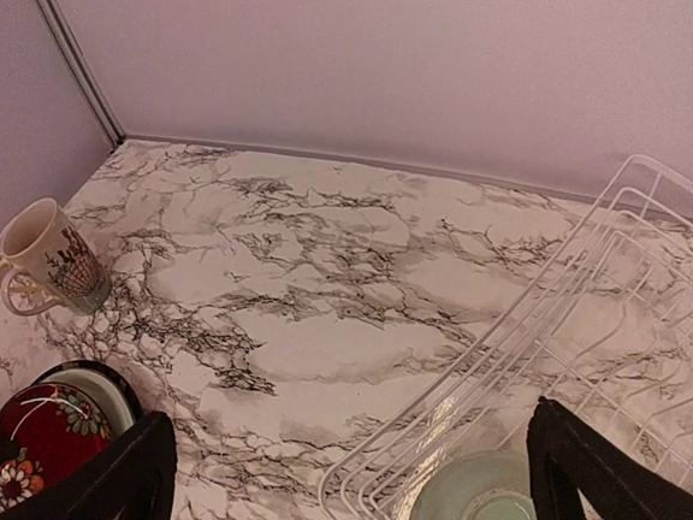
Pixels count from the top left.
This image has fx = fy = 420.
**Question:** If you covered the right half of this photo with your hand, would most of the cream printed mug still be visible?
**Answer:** yes

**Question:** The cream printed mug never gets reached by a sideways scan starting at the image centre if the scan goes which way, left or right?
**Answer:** right

